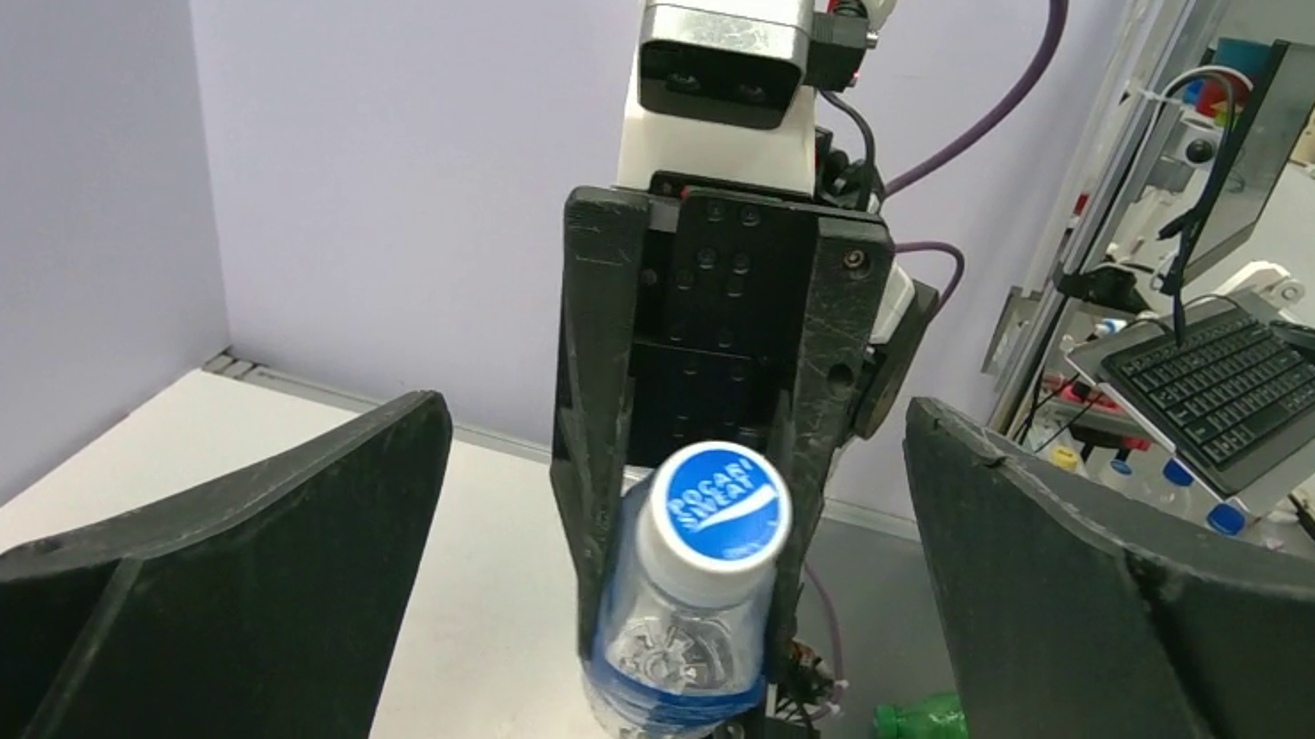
i wonder if the blue label at x=723, y=494 is wider than 4cm No.
Can you estimate how far the bottle at x=675, y=657 is from the blue label at x=723, y=494? 4cm.
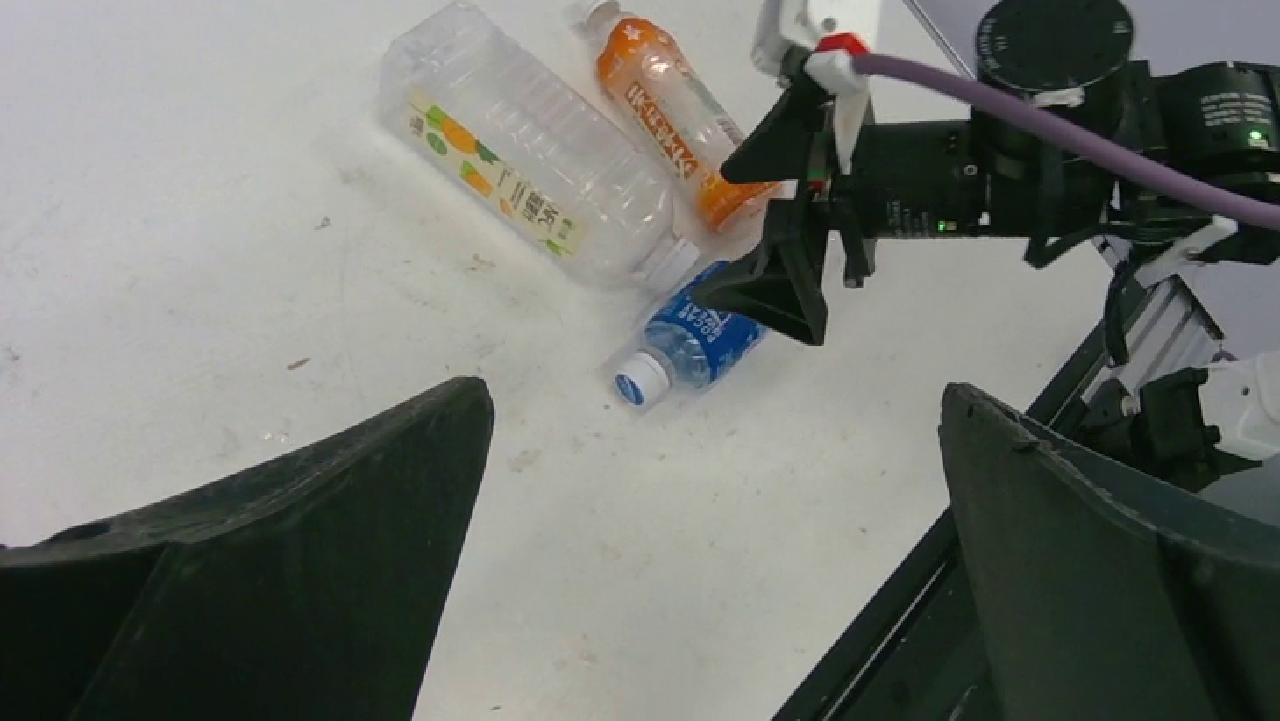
i wonder if the bottle at x=477, y=106 is wider than 4cm Yes.
Can you estimate how far the cap at x=663, y=278 is from the label at x=440, y=134? 17cm.
